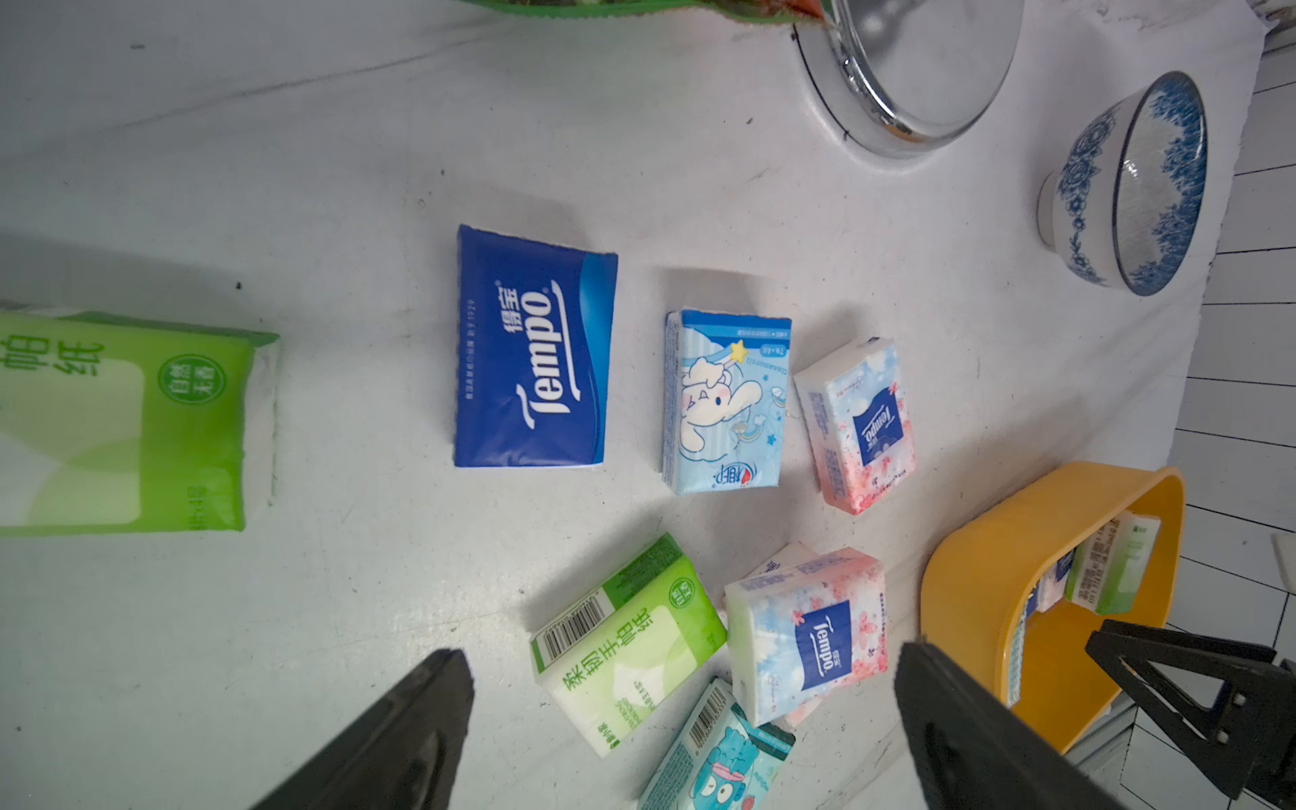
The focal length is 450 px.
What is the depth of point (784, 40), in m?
0.207
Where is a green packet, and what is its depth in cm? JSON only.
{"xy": [137, 406], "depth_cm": 11.3}
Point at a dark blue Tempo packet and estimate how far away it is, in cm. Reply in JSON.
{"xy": [537, 291], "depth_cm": 15.0}
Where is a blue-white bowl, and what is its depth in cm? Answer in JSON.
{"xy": [1109, 187], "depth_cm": 25.2}
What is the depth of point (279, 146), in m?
0.138
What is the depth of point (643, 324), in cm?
19.8
